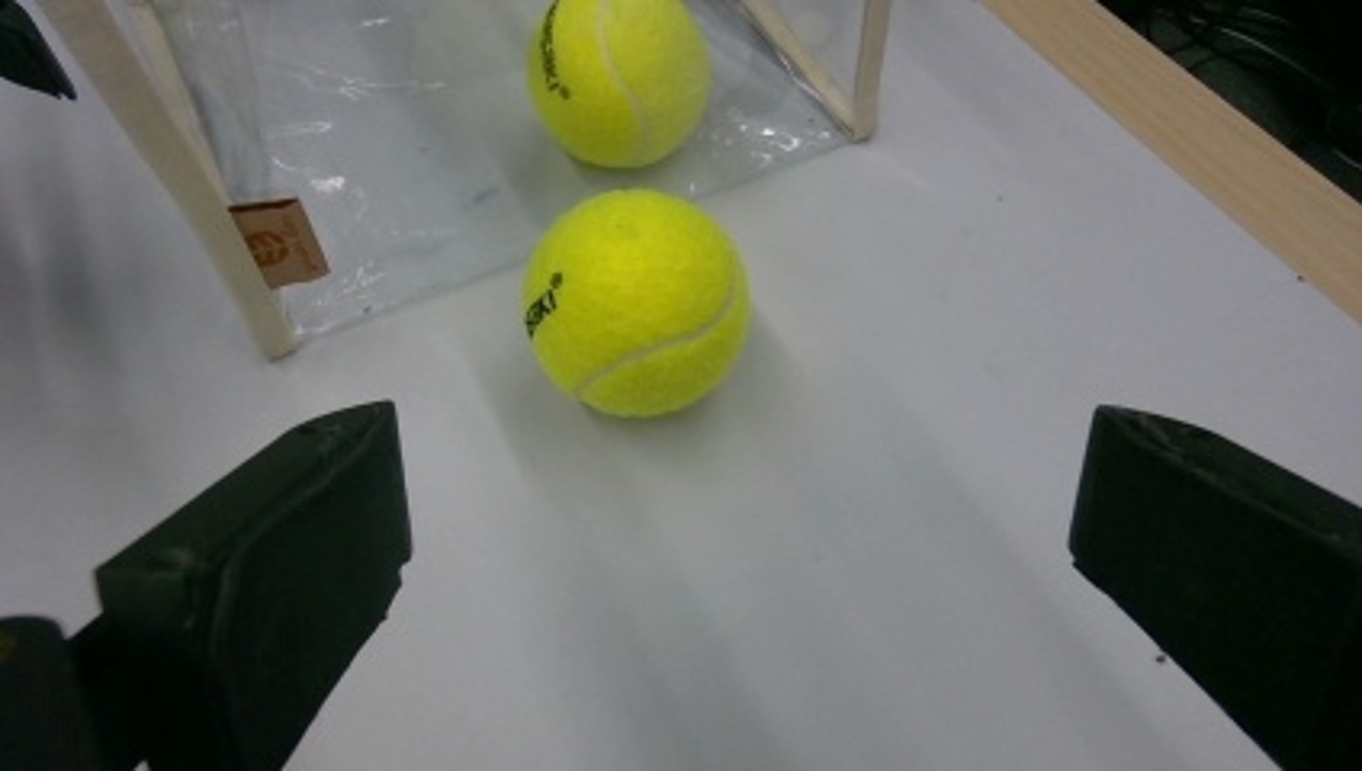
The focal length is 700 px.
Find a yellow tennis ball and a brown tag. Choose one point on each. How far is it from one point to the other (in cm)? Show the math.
Yellow tennis ball: at (637, 281), depth ≈ 17.6 cm
Brown tag: at (271, 223), depth ≈ 19.2 cm
Gap across the image ≈ 10.4 cm
Depth gap = 19.2 - 17.6 = 1.6 cm
Distance = √(gap across the image² + depth gap²) = √(10.4² + 1.6²) = 10.5 cm
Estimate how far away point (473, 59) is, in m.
0.308
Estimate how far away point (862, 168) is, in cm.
28.8
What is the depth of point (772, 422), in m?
0.227
